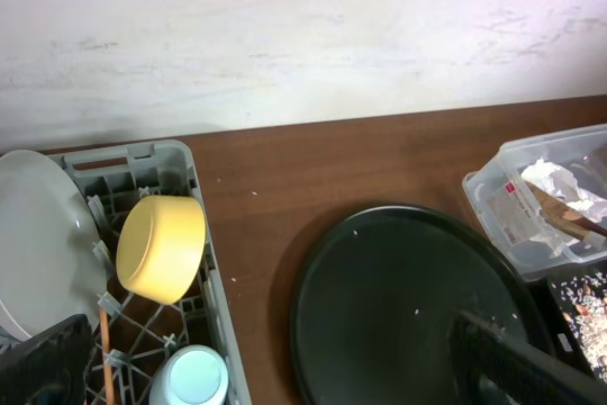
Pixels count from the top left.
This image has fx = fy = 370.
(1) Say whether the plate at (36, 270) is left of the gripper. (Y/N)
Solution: Y.
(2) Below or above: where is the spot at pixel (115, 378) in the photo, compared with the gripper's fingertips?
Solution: Below.
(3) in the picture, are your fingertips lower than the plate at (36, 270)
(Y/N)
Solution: Y.
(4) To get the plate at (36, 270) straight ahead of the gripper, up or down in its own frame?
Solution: Down.
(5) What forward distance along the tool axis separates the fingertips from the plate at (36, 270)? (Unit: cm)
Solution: ~20.1 centimetres.
